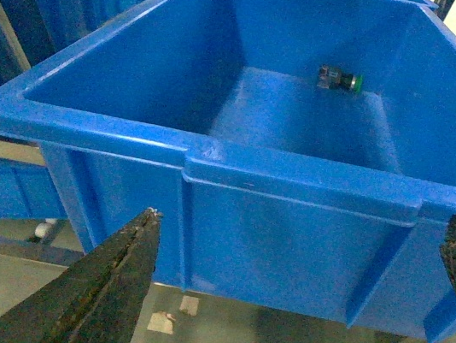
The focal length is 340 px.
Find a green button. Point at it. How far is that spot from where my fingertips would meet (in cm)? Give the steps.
Where the fingertips would meet: at (300, 221), depth ~ 10.1 cm
Green button: at (341, 80), depth ~ 60.8 cm
Ahead = object depth - fingertip depth = 60.8 - 10.1 = 50.7 cm
Right of the fingertips ~ 11.7 cm
Down from the fingertips ~ -13.4 cm
Distance = sqrt(ahead**2 + right**2 + down**2) = sqrt(50.7**2 + 11.7**2 + (-13.4)**2) = 53.7 cm
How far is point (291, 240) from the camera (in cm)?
21.6
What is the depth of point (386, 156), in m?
0.499
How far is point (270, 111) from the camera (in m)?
0.546
